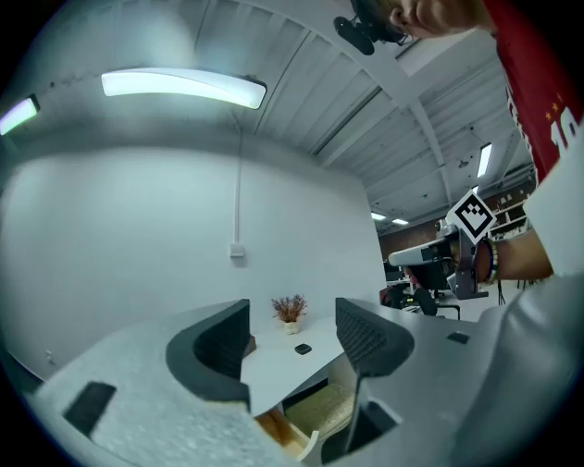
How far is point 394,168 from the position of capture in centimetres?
204.3

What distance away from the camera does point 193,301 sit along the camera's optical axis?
706mm

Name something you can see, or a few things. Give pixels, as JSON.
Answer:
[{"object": "drawer", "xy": [286, 433]}]

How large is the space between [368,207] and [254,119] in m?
1.981

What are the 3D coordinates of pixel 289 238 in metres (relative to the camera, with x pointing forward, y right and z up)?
(1.160, -0.023, -0.039)

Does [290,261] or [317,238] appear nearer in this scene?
[290,261]

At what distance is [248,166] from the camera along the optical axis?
1.167 m

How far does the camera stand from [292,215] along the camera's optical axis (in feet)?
4.075

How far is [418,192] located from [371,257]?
2.950 m

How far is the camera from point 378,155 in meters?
1.774

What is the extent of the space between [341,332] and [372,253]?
195.7 cm

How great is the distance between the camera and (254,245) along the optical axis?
39.52 inches

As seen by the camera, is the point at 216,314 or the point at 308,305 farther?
the point at 308,305

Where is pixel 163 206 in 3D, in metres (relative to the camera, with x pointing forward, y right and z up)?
(0.745, -0.884, 0.181)

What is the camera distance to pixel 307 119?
3.986ft

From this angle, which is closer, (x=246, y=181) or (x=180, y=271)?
(x=180, y=271)

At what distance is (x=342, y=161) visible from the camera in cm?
191.0

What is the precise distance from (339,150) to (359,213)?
35.11 inches
